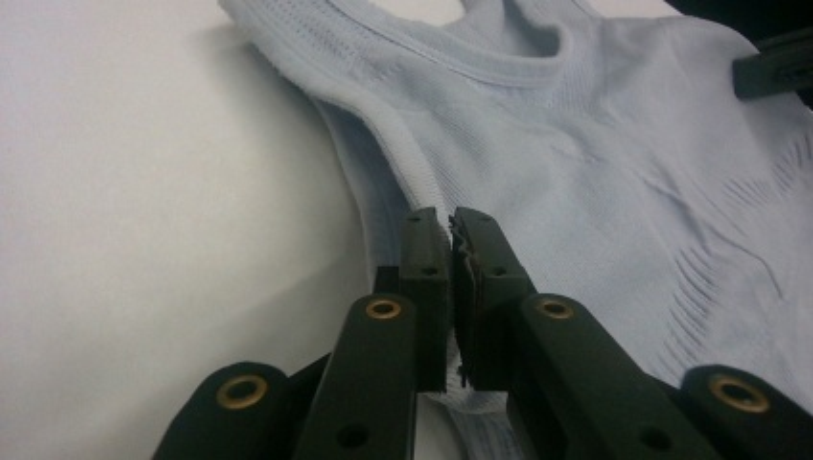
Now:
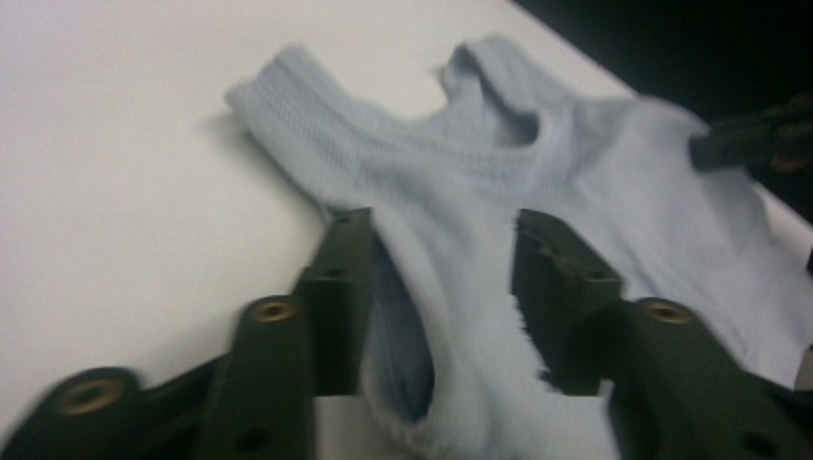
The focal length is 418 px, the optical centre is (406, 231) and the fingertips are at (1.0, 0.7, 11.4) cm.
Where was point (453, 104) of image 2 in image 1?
[469, 14]
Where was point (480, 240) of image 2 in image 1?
[495, 154]
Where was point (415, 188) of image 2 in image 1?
[422, 91]
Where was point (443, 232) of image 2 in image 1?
[453, 142]
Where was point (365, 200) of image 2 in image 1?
[363, 93]
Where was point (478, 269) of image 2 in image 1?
[493, 185]
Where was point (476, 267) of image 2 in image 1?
[490, 183]
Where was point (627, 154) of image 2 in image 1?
[661, 74]
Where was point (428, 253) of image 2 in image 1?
[431, 161]
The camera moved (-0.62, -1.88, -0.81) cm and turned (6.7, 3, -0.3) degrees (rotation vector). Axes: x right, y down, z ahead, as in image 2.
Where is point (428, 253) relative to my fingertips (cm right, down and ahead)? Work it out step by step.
Match in image 1: (431, 161)
Lens distortion: small
With the camera's turn undone = (431, 161) rotated by (-6.7, -3, 0.3) degrees = (409, 211)
Parallax in y = 211 - 253 = -42 px
Pixels from centre = 211 - 231 = -20 px
Depth = (focal length * move down - pixels from centre * move ahead) / parallax = (418 * (-1.88) - (-20) * (-0.81)) / (-42) = (-785.84 - 16.2) / (-42) = -802.04 / (-42) = 19.1 cm
Right of the camera = (x - centre x) * depth / focal length = (428 - 406) * 19.1 / 418 = 1.0 cm
Down from the camera = (y - centre y) * depth / focal length = (253 - 231) * 19.1 / 418 = 1.0 cm
From the fingertips = (right, down, depth) - fingertips = (1.0, 1.0, 19.1) - (1.0, 0.7, 11.4) = (0.0, 0.3, 7.7) cm
If I closed now, would that point be between the fingertips? no
